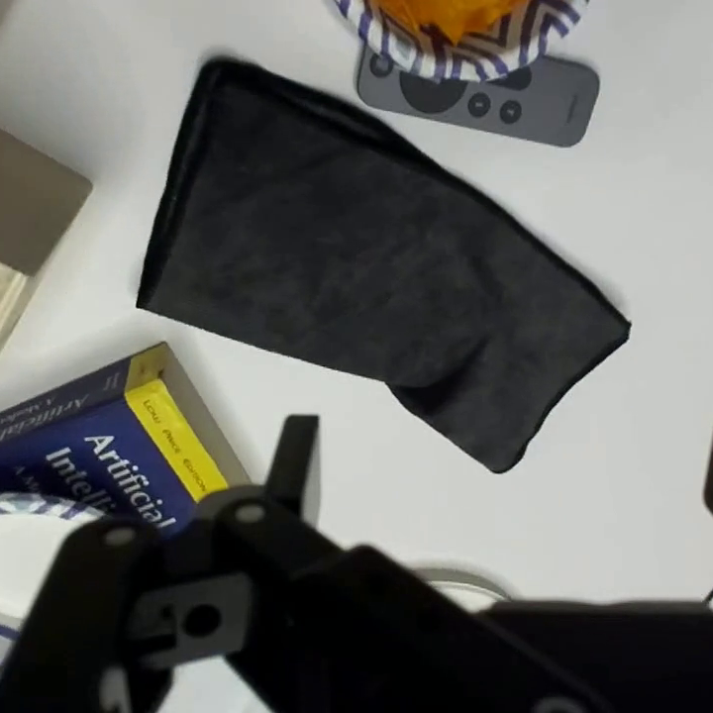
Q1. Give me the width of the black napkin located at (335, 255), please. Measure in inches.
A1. Approximately 6 in.

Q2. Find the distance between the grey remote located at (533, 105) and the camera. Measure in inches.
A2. Approximately 16 in.

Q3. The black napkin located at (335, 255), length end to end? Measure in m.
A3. Approximately 0.31 m.

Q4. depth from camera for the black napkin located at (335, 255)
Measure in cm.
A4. Approximately 44 cm.

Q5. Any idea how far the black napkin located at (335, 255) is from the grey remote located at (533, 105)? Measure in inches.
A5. Approximately 6 in.

